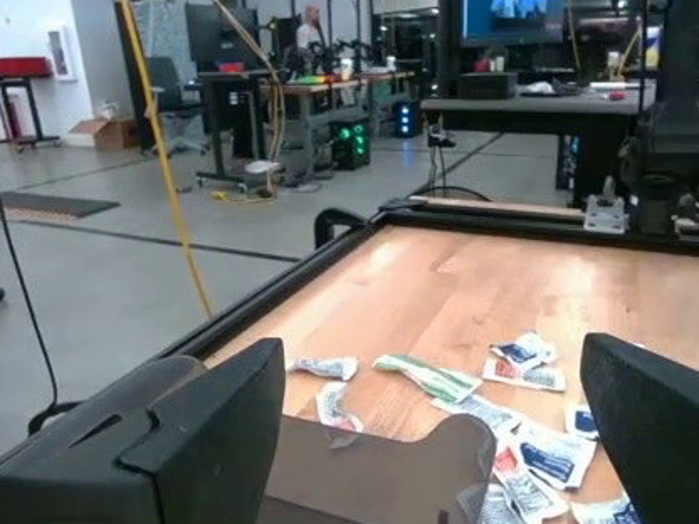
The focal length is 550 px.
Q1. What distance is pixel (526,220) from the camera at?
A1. Estimated at 30.0 inches.

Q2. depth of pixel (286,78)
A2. 167.8 inches from the camera.

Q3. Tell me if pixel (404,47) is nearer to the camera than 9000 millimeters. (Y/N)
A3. Y

